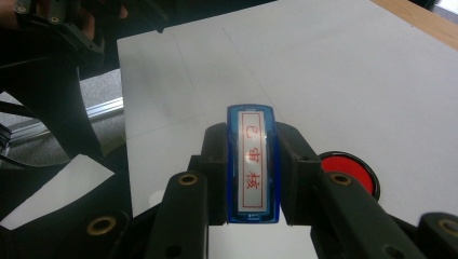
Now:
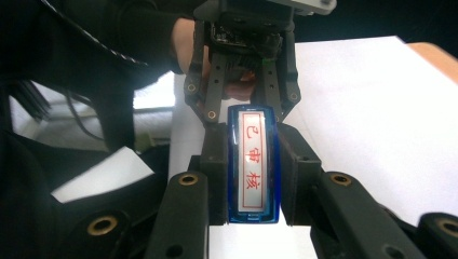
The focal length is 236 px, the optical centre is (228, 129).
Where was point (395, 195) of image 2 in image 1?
[358, 141]
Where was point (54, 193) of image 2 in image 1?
[3, 222]
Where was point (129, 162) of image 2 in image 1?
[87, 169]
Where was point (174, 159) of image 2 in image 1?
[132, 155]
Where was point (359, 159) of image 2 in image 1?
[319, 113]
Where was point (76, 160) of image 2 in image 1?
[25, 180]
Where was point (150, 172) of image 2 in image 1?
[111, 174]
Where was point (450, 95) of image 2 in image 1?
[398, 32]
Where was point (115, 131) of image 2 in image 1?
[73, 140]
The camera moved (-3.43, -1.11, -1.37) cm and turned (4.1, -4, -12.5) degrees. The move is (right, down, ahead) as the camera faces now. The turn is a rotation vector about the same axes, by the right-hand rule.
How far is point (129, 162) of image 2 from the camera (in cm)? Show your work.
Match in image 1: (87, 169)
Lens distortion: small
Without the rotation = (87, 169) rotated by (-4.1, 4, 12.5) degrees = (100, 156)
Shift in x = 100 − 129 = -29 px
Pixels from centre = 100 − 228 = -128 px
Depth = (focal length × move right − pixels from centre × move ahead) / shift = (236 × (-3.43) − (-128) × (-1.37)) / (-29) = (-809.48 − 175.36) / (-29) = -984.84 / (-29) = 34.0 cm
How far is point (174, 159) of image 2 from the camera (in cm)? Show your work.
Match in image 1: (132, 155)
Lens distortion: small
Without the rotation = (132, 155) rotated by (-4.1, 4, 12.5) degrees = (145, 152)
Shift in x = 145 − 174 = -29 px
Pixels from centre = 145 − 228 = -83 px
Depth = (focal length × move right − pixels from centre × move ahead) / shift = (236 × (-3.43) − (-83) × (-1.37)) / (-29) = (-809.48 − 113.71) / (-29) = -923.19 / (-29) = 31.8 cm
